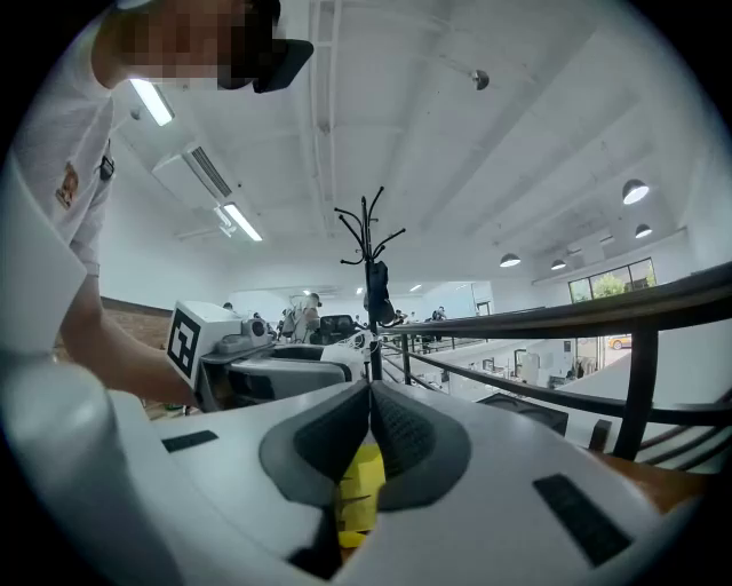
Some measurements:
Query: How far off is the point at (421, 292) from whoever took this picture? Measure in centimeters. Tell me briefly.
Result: The range from the camera to the point at (421, 292) is 548.4 cm.
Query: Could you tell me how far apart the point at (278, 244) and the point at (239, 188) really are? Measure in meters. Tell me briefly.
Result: The distance of the point at (278, 244) from the point at (239, 188) is about 2.045 m.
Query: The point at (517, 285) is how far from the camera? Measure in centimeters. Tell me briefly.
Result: The point at (517, 285) sits 521.3 cm from the camera.
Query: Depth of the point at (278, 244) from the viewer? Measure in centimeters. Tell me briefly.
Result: The point at (278, 244) sits 446.8 cm from the camera.
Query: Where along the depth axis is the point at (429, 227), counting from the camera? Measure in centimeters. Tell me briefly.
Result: Looking through the camera, the point at (429, 227) is about 478.3 cm away.
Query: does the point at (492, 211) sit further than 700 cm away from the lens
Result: no
